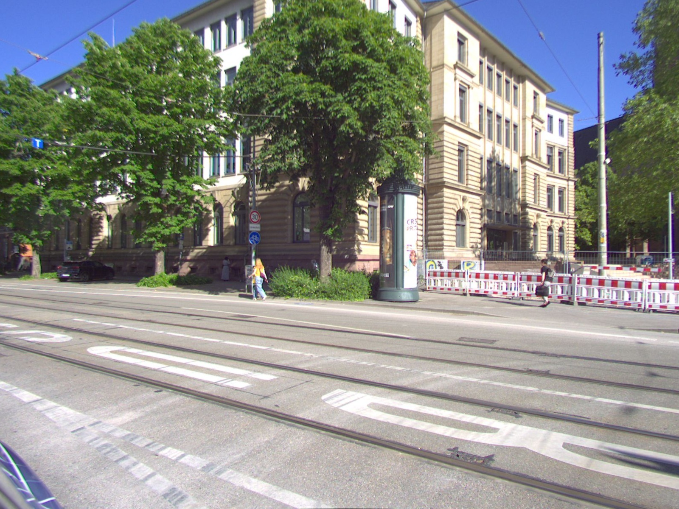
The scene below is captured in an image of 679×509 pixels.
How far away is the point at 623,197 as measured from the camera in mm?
25769

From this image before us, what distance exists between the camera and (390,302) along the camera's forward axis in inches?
623

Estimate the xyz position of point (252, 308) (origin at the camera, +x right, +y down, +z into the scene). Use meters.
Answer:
(-2.87, 1.73, 14.10)

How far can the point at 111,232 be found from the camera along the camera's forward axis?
3791 centimetres

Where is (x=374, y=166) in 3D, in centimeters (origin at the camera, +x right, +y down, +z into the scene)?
(124, -300, 1484)

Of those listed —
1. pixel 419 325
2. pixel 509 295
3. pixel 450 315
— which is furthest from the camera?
pixel 509 295

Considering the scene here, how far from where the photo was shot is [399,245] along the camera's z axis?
15.7 meters

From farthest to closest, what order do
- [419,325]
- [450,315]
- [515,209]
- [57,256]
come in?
[57,256], [515,209], [450,315], [419,325]

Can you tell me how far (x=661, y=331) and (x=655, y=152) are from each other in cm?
1741

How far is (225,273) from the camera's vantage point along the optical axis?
93.4 ft

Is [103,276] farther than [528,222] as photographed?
No

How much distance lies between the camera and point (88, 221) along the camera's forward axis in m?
40.8

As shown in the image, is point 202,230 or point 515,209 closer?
point 202,230

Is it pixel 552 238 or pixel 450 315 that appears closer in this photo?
pixel 450 315

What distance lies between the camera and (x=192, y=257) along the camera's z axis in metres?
31.2

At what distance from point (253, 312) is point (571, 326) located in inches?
347

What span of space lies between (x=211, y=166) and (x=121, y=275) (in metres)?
13.3

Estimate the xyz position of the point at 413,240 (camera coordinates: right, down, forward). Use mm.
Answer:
(2828, -520, 16018)

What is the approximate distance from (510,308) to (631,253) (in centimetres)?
6408

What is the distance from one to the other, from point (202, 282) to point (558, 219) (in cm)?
4119

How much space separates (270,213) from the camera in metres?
26.8

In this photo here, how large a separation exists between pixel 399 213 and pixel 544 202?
112ft

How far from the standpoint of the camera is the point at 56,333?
886cm
